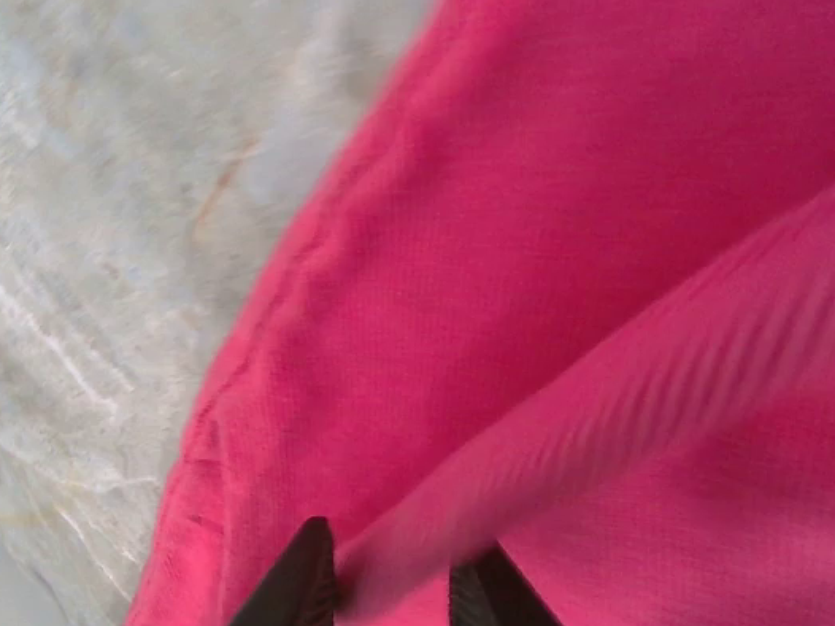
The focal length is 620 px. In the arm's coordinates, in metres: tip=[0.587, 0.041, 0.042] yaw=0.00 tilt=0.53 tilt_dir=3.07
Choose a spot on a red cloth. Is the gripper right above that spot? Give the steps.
Red cloth: at (567, 318)
Where the gripper would land: (403, 535)
Gap right in the picture ≈ 0.015 m
Gap up in the picture ≈ 0.031 m
Picture right, in the arm's axes = (cos(yaw), sin(yaw)) = (cos(0.00), sin(0.00)) = (1.000, 0.000)
Picture up, in the arm's axes = (-sin(yaw), cos(yaw)) = (0.000, 1.000)
Move = gap right × picture right + gap up × picture up = 0.015 × (1.000, 0.000) + 0.031 × (0.000, 1.000) = (0.015, 0.031) m
New position = tip + move = (0.587, 0.041) + (0.015, 0.031) = (0.602, 0.072) m
Distance to move = √(0.015² + 0.031²) = 0.034 m
Lined up (within 0.02 m)? 0.034 ≥ 0.02, so no
